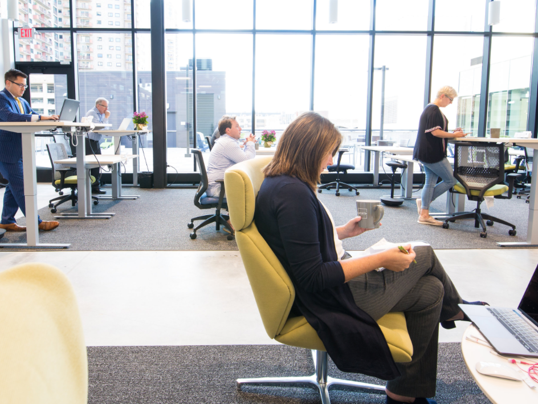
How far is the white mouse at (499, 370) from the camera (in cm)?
110.4
